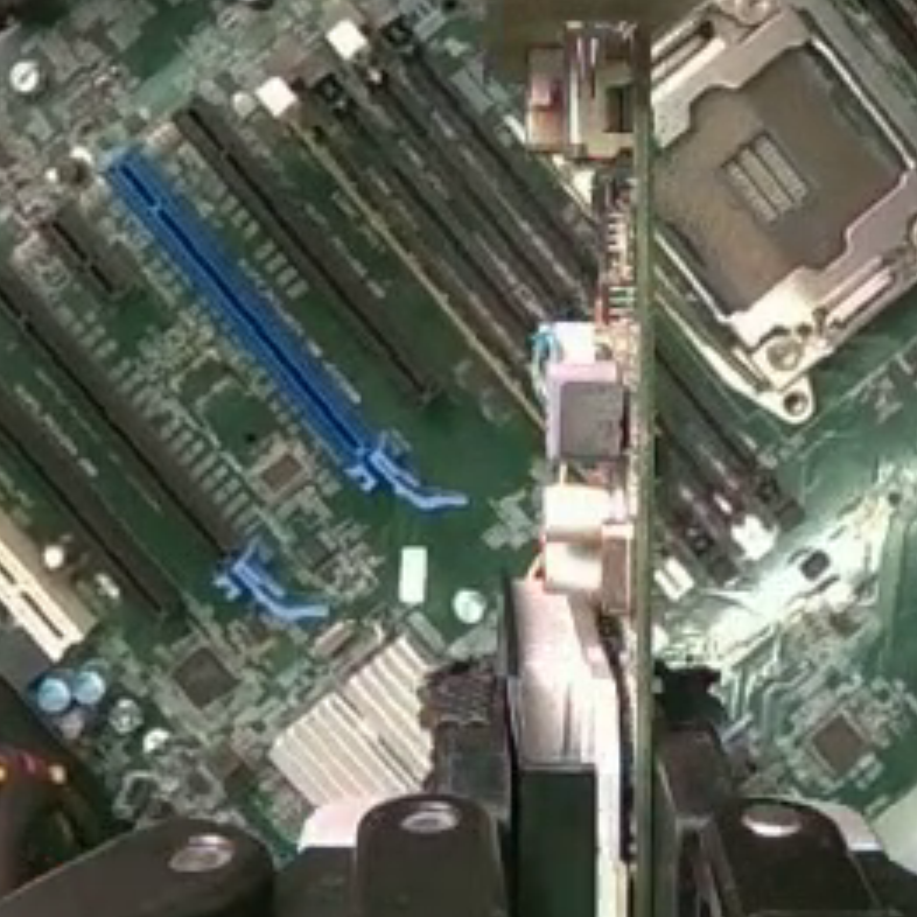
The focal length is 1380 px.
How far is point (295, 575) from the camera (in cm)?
33.5
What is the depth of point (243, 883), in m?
0.099
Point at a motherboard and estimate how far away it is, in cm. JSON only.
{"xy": [152, 344], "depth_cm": 33.0}
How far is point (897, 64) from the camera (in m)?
0.331
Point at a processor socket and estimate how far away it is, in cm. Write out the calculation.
Pixel: (813, 197)
Endpoints: (680, 272), (897, 95)
Size in pixels = sqrt((897 - 680)^2 + (272 - 95)^2) = 280 px
True size: about 6.8 cm
Depth = focal length * true size / size in pixels = 1380 * 6.8 / 280 = 33.5 cm
